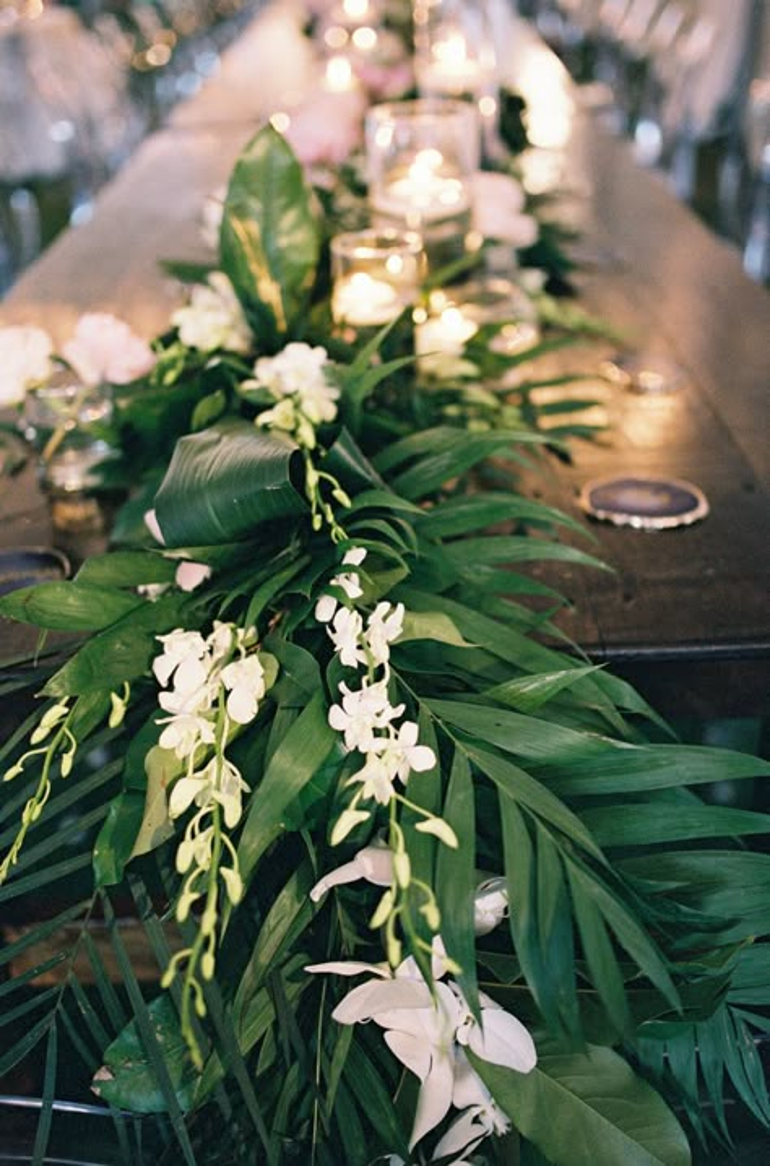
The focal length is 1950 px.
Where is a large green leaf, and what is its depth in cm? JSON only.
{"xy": [458, 877], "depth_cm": 108.6}
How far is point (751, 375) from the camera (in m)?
1.888
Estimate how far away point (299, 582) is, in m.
1.238
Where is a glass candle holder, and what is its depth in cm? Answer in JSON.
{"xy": [424, 171], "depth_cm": 198.9}
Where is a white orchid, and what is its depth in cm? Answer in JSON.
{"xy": [437, 1045], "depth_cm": 110.7}
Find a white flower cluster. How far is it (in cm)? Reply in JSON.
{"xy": [371, 697], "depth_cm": 111.5}
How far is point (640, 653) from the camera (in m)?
1.367
